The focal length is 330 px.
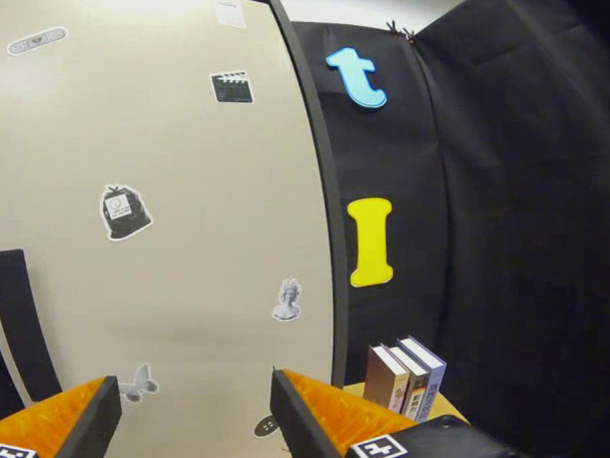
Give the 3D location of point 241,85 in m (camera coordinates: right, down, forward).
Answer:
(-0.051, -0.160, 0.284)

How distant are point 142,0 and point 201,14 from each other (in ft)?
0.223

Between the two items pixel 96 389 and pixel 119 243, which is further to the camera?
pixel 119 243

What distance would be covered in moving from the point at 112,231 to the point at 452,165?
978 mm

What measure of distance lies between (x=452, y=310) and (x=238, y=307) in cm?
87.8

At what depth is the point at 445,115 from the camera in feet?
3.026

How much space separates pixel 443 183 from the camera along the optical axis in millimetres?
962

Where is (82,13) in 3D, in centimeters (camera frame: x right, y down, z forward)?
(-19.1, -25.7, 19.4)

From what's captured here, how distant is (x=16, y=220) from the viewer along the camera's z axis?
0.177m

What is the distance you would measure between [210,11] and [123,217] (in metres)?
0.277

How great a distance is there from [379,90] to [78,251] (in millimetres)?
974

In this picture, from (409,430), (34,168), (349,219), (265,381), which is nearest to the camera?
(409,430)

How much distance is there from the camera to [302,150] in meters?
0.316

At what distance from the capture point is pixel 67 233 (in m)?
0.202

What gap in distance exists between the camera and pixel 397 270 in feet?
3.059

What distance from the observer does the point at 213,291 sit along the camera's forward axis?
269mm

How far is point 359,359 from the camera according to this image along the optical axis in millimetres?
922

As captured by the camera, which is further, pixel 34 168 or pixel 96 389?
pixel 34 168

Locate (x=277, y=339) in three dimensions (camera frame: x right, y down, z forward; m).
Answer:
(-0.021, 0.124, 0.304)

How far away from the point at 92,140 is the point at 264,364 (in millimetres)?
291

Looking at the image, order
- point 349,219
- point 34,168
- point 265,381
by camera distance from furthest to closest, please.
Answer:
1. point 349,219
2. point 265,381
3. point 34,168

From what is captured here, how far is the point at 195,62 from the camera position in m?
0.260

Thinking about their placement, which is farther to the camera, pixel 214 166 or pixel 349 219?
pixel 349 219
